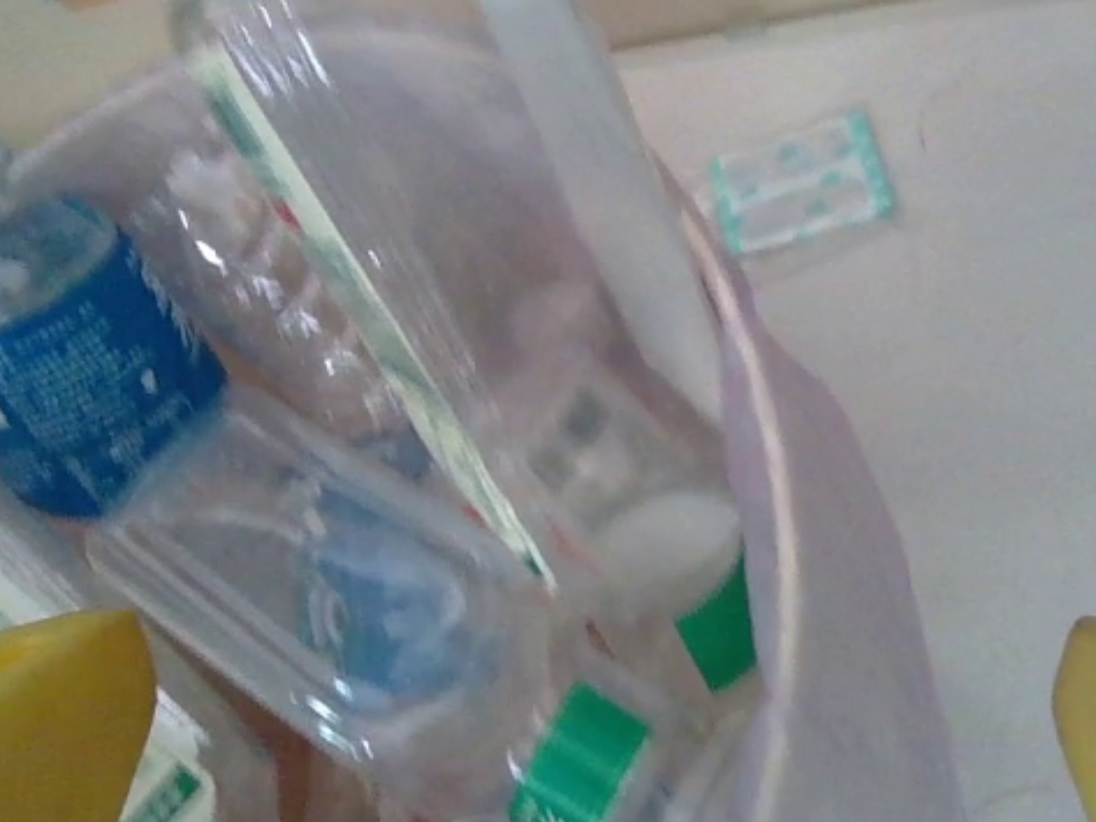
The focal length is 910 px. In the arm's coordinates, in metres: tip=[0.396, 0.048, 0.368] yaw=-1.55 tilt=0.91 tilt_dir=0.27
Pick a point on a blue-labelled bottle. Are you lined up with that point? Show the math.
Blue-labelled bottle: pixel (35, 327)
Where the gripper would land if it went straight down: (759, 693)
Gap right in the image ≈ -0.153 m
Gap up in the image ≈ 0.077 m
Image right, in the arm's axes = (cos(yaw), sin(yaw)) = (cos(-1.55), sin(-1.55)) = (0.021, -1.000)
Image up, in the arm's axes = (-sin(yaw), cos(yaw)) = (1.000, 0.021)
Move = gap right · image right + gap up · image up = -0.153 · (0.021, -1.000) + 0.077 · (1.000, 0.021) = (0.074, 0.155) m
New position = tip + move = (0.396, 0.048) + (0.074, 0.155) = (0.470, 0.203) m
Distance to move = √(0.074² + 0.155²) = 0.172 m
Lined up (within 0.02 m)? 0.172 ≥ 0.02, so no
